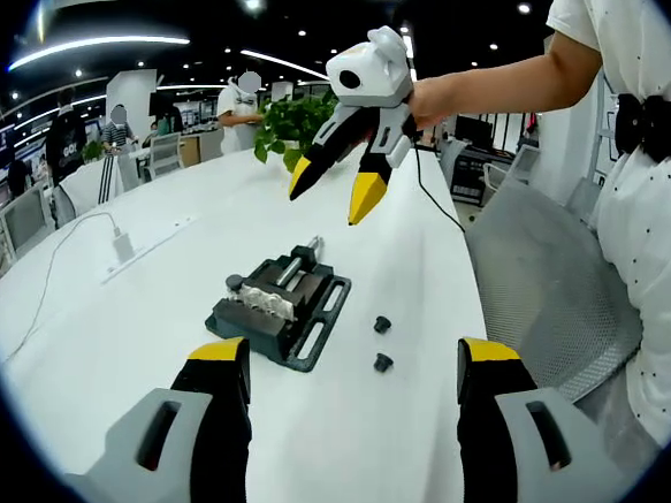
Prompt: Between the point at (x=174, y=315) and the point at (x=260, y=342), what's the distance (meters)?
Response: approximately 0.143 meters

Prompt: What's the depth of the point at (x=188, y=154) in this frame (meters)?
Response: approximately 4.083 meters

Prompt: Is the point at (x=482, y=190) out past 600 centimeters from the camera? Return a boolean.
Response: false

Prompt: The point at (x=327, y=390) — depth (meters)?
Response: approximately 0.198 meters

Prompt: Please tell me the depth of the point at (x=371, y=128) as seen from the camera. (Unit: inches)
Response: approximately 9.7 inches

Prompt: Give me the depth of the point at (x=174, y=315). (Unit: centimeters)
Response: approximately 25.6 centimeters

